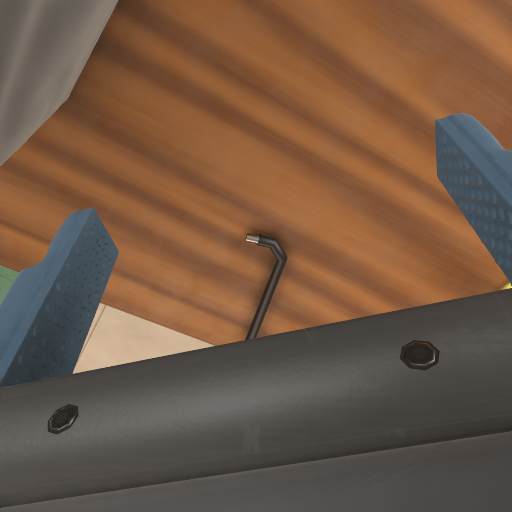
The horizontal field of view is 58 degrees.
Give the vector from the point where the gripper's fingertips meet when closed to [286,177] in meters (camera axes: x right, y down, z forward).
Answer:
(0.026, -0.051, 0.273)

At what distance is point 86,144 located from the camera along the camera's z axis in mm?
404

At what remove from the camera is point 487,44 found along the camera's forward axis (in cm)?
35.6

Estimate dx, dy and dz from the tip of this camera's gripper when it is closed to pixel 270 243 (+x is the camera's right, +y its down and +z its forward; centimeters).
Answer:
(1.2, 0.9, 30.4)

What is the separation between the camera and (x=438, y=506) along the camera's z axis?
0.144ft

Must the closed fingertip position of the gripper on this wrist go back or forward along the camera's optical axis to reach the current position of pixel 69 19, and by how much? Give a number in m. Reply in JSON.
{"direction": "forward", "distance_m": 0.084}

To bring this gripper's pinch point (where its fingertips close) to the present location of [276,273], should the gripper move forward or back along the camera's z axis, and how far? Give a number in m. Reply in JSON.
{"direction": "forward", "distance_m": 0.326}

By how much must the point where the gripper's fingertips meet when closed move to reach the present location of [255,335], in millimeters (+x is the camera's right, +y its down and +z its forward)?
(-3, 113, 382)

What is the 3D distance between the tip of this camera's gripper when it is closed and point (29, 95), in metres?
0.171

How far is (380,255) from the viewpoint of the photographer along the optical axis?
47.9cm

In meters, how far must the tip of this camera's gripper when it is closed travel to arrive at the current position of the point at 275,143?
0.265

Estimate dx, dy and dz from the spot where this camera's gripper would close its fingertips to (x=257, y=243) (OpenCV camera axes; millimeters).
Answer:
(-1, 9, 305)

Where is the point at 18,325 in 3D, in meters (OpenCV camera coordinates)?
(-0.057, 0.017, 0.111)

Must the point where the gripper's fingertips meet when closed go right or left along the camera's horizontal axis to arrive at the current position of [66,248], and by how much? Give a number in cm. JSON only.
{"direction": "left", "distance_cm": 5.8}

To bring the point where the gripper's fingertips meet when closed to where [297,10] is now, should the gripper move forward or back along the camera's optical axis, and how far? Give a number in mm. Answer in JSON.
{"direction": "forward", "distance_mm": 190}

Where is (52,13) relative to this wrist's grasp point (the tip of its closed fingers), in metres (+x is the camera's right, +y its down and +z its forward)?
(-0.099, -0.094, 0.067)

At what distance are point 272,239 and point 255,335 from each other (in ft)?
0.441

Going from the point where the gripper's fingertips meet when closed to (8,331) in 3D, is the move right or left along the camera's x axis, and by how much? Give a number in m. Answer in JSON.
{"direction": "left", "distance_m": 0.061}
